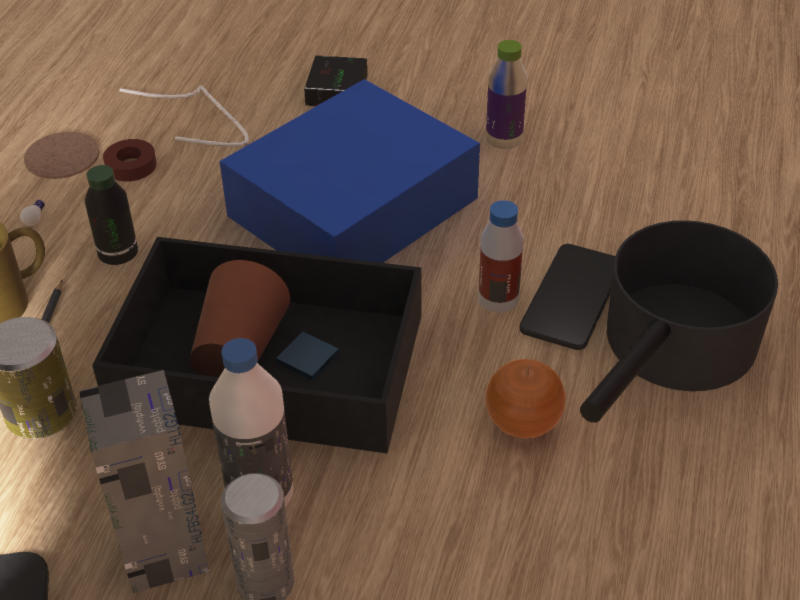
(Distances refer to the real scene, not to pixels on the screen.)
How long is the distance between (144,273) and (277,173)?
0.207 meters

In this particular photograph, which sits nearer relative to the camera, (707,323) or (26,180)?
(707,323)

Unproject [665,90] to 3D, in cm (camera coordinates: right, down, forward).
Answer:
(36.9, -29.1, 168.0)

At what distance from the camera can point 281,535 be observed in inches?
40.77

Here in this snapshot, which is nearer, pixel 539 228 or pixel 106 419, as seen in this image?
pixel 106 419

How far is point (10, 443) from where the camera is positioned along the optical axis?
4.054 ft

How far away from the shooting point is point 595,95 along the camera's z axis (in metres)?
1.673

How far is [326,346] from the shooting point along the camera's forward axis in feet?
4.319

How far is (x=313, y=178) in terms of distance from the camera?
1406 millimetres

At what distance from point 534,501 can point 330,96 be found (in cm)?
70.5

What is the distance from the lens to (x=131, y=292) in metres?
1.287

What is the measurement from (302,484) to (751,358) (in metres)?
0.491

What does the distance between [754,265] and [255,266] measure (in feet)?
1.767

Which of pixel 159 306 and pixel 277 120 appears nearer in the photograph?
pixel 159 306

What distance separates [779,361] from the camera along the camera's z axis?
1306mm

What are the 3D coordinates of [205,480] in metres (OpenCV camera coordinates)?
(-0.193, 0.179, 1.199)

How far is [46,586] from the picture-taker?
3.618 ft
